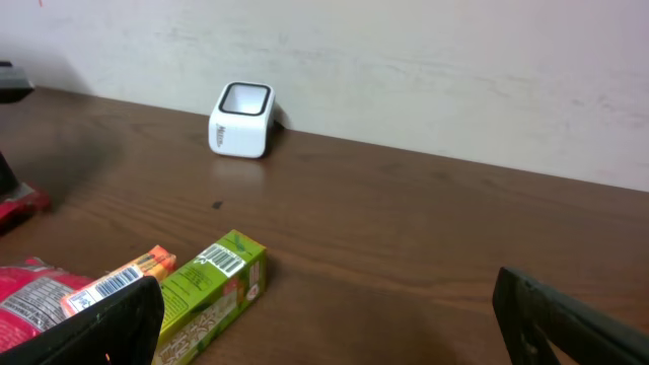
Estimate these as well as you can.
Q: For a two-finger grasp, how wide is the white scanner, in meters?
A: 0.091
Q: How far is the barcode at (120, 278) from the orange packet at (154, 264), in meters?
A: 0.023
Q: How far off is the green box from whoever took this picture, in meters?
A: 0.221
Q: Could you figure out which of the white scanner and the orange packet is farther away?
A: white scanner
